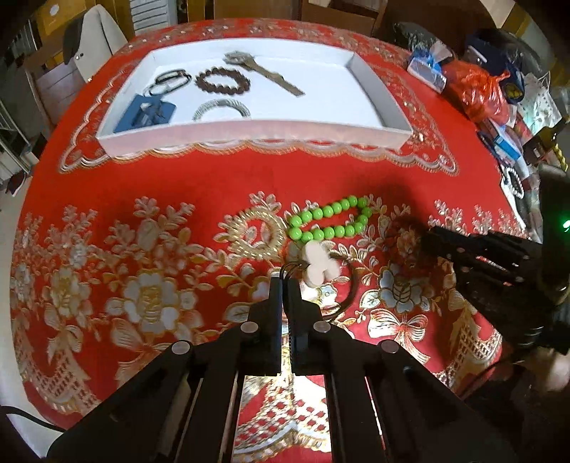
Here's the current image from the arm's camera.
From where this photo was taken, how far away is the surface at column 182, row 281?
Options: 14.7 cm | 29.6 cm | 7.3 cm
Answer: 14.7 cm
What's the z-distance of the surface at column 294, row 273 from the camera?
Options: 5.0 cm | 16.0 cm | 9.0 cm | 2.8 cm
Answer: 16.0 cm
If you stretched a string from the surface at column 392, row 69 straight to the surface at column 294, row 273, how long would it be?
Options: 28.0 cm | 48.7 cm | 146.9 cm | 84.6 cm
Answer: 48.7 cm
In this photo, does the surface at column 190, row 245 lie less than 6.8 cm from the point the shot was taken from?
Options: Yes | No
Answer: No
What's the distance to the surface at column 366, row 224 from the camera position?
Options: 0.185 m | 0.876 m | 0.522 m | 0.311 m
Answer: 0.185 m
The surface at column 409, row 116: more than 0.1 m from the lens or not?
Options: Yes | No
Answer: Yes
